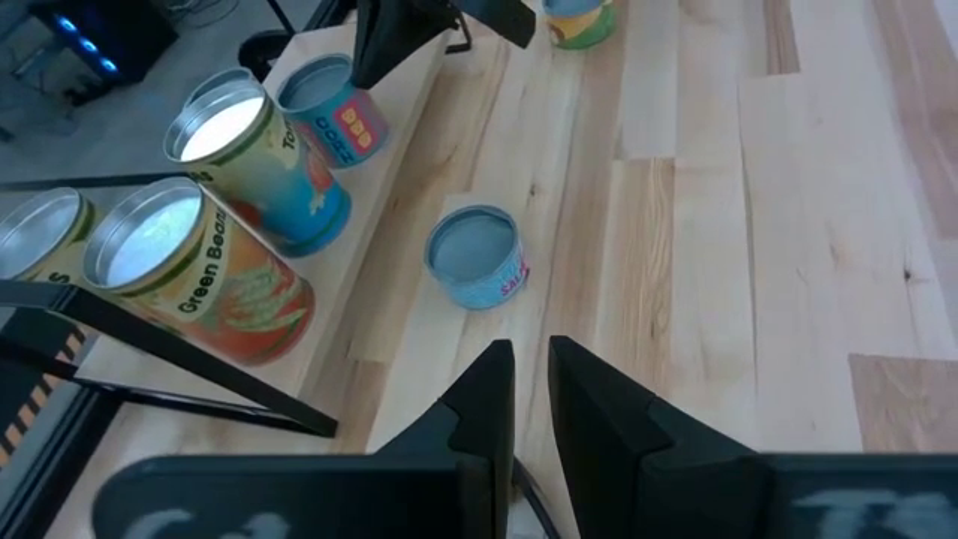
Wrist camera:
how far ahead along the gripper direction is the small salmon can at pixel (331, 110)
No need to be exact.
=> approx. 0.27 m
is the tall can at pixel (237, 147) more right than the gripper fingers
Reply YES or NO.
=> NO
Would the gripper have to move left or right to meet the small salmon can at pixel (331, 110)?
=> left
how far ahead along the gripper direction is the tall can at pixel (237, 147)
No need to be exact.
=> approx. 0.18 m
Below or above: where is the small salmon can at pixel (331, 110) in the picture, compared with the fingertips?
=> above
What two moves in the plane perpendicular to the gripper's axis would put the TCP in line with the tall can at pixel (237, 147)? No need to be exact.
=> 0.15 m left / 0.03 m up
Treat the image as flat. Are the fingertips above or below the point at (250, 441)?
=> above
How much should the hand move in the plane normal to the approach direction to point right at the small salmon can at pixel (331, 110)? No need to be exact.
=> 0.12 m left / 0.05 m up
